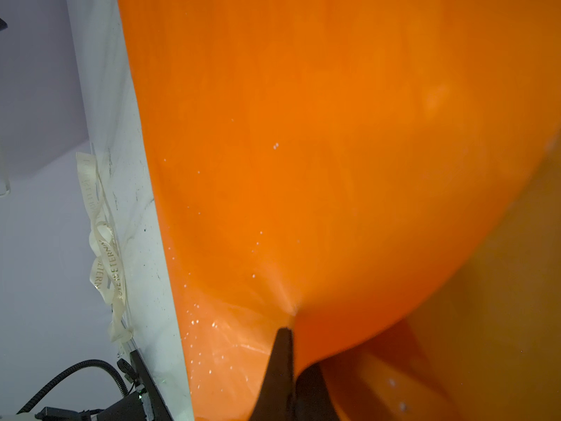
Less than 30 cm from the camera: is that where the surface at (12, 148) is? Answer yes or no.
no

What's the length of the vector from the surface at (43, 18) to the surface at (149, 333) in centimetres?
55.9 cm

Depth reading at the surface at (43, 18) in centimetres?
44.4 cm

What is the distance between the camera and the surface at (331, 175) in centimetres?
6.9 cm

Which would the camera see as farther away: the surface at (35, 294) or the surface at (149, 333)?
the surface at (35, 294)

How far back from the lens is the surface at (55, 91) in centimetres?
47.0 cm

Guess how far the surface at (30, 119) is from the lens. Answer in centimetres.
45.6 cm

